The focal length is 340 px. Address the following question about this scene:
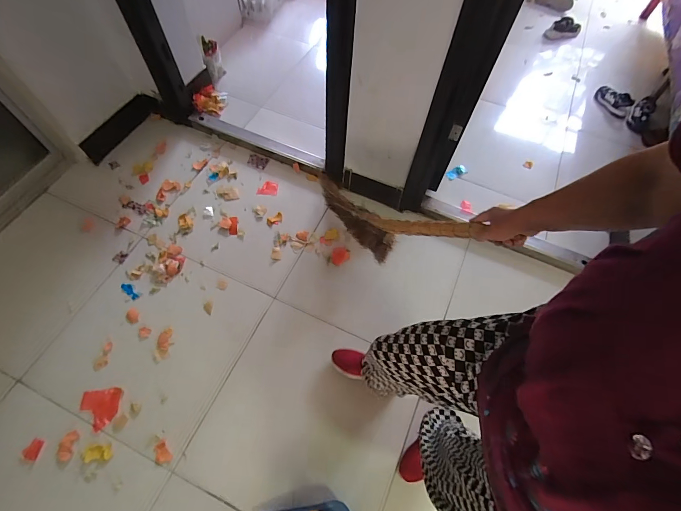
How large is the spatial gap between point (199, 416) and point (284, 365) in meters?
0.308

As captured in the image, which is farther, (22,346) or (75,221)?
(75,221)

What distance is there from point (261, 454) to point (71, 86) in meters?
1.574

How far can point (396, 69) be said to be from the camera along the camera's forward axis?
1231 mm

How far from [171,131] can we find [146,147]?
0.488 feet

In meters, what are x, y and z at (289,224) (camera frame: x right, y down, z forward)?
(-0.222, -0.137, 1.476)

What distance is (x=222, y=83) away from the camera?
7.485ft

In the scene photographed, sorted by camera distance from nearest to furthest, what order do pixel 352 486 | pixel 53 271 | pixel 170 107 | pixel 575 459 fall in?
pixel 575 459, pixel 352 486, pixel 53 271, pixel 170 107

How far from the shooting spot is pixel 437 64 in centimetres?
125.9

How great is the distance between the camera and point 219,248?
139.9 centimetres

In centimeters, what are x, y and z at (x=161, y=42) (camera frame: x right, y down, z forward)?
(-72.3, -86.2, 137.0)

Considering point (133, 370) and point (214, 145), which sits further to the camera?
point (214, 145)

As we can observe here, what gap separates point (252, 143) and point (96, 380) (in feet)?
3.832

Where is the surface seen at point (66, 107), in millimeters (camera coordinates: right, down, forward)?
(-1128, -610, 1392)

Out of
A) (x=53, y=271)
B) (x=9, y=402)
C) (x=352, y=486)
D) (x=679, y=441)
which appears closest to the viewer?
(x=679, y=441)

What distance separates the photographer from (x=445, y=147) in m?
1.349

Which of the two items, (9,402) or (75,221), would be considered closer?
(9,402)

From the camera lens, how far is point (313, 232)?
1455 mm

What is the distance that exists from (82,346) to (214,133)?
109.1 centimetres

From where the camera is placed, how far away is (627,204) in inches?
15.34

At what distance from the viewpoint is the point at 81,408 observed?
109.8 cm

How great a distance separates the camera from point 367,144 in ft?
4.547

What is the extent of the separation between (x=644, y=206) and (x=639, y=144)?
2150 mm
